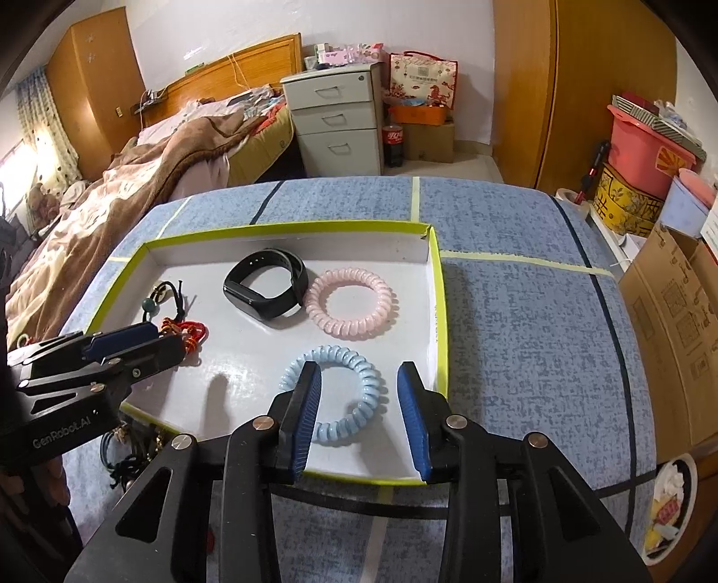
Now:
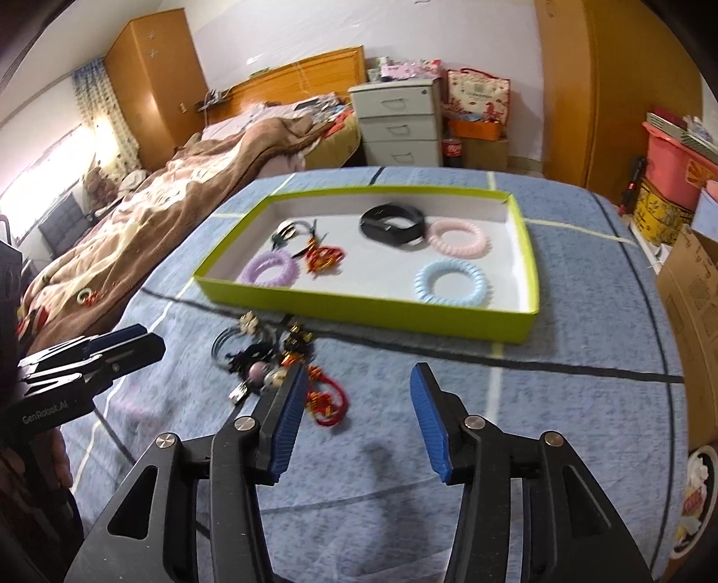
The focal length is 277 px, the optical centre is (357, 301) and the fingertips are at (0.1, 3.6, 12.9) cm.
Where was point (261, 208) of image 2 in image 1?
[139, 257]
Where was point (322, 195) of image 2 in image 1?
[199, 240]
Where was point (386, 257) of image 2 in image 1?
[253, 339]
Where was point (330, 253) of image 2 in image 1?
[191, 331]
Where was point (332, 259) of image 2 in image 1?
[193, 342]
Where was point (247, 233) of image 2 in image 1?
[126, 291]
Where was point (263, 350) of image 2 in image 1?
[135, 463]
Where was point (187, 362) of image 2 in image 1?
[87, 459]
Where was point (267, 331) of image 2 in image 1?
[136, 441]
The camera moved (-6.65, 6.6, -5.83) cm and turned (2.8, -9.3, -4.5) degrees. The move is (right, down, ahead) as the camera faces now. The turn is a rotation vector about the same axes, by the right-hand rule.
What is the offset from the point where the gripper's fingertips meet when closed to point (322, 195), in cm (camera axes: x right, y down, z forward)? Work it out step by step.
In image 1: (199, 240)
Lens distortion: too large to triangulate
Estimated depth ≈ 29.2 cm
Right of the camera ≈ -3.8 cm
Down from the camera ≈ -11.8 cm
From the fingertips = (right, down, depth) − fingertips = (-3.8, -11.8, 29.2) − (0.1, 3.6, 12.9) = (-3.9, -15.4, 16.3) cm
Between the fingers? no
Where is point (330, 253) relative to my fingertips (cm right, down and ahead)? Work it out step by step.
In image 1: (191, 331)
Lens distortion: too large to triangulate
Estimated depth ≈ 24.3 cm
Right of the camera = (x − centre x) × depth ÷ focal length = (330 − 357) × 24.3 ÷ 277 = -2.4 cm
Down from the camera = (y − centre y) × depth ÷ focal length = (253 − 301) × 24.3 ÷ 277 = -4.2 cm
From the fingertips = (right, down, depth) − fingertips = (-2.4, -4.2, 24.3) − (0.1, 3.6, 12.9) = (-2.5, -7.8, 11.4) cm
Between the fingers? no
